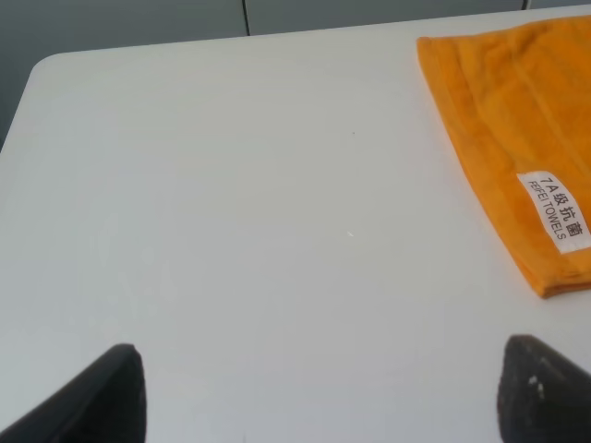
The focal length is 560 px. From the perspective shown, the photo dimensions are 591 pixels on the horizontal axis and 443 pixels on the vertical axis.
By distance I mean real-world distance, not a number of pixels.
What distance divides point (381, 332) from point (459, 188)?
159 mm

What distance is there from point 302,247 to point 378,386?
12.8 cm

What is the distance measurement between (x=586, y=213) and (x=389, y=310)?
18.4cm

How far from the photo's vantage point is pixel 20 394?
0.386 metres

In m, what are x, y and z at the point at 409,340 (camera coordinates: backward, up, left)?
(-0.398, -0.086, -0.081)

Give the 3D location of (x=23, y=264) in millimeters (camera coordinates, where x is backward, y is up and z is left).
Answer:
(-458, -37, 219)

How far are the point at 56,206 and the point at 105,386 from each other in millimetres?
444

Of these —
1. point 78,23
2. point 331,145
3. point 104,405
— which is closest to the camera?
point 104,405

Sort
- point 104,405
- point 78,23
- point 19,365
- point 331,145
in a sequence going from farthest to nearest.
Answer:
1. point 78,23
2. point 331,145
3. point 19,365
4. point 104,405

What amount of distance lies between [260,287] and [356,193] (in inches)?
4.91

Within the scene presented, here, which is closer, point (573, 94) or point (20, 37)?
point (573, 94)

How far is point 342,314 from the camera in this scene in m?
0.414

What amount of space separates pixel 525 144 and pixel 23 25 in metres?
0.630

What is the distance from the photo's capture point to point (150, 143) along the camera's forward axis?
0.545 m

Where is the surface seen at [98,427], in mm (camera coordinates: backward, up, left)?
(-90, -33, 31)

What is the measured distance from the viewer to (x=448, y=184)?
0.493 m

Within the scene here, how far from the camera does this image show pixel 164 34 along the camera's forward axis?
2.478 ft

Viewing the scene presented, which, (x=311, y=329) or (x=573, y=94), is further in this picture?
(x=573, y=94)

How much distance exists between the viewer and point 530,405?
3.82 inches

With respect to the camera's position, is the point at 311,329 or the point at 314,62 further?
the point at 314,62

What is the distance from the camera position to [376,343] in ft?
1.303

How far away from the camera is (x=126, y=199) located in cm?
49.9

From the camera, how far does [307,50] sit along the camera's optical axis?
24.93 inches
